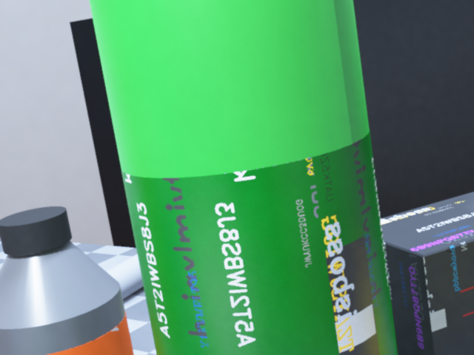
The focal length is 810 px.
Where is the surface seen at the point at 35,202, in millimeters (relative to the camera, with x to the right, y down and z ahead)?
(-771, 95, 3086)

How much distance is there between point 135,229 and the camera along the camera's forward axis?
0.903 ft

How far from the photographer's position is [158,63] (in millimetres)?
242

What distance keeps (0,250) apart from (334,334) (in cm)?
63.8

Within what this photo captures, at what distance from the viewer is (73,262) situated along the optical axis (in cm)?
34.9

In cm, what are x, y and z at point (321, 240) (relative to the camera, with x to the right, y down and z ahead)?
(2.7, 2.0, 25.3)

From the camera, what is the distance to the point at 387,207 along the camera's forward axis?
2.917 feet

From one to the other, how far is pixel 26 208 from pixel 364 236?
9.621 ft

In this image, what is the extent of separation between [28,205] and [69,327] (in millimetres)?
2835

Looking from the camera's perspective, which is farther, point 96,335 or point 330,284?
point 96,335

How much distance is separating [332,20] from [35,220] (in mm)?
163

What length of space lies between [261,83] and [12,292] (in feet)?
0.530

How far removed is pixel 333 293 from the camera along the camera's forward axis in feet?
0.844

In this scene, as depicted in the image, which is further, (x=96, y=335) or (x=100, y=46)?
(x=96, y=335)

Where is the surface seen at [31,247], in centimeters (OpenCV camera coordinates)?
(-8.7, 3.0, 34.1)

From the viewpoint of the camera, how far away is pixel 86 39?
3.671 ft

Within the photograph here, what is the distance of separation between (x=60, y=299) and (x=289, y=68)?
6.11 inches

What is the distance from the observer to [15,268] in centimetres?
34.3

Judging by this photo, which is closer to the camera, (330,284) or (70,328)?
(330,284)

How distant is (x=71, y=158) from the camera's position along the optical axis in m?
3.133

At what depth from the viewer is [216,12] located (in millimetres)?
234
